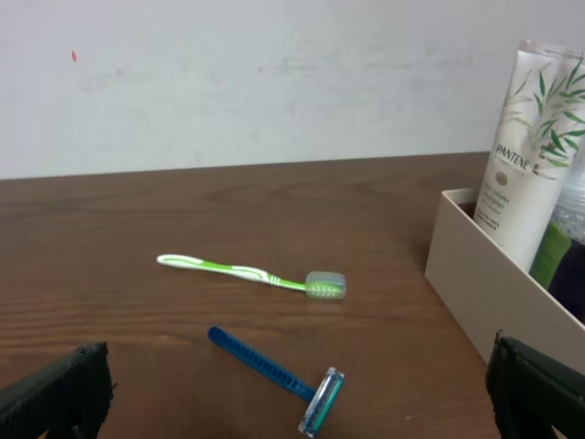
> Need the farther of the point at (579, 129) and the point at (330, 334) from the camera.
point at (330, 334)
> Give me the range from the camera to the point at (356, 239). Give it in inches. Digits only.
17.2
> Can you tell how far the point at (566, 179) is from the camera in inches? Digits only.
10.7
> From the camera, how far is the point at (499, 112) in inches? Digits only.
24.6
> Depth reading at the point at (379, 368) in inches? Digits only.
11.5
